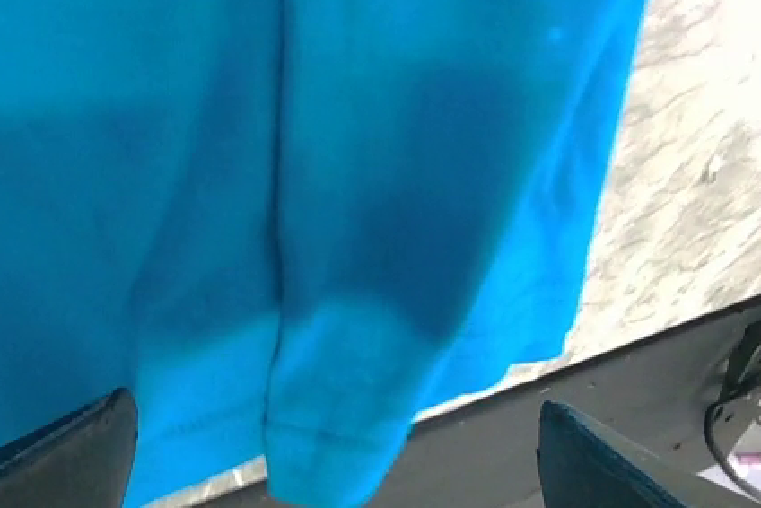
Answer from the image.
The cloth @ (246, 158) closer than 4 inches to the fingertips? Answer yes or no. yes
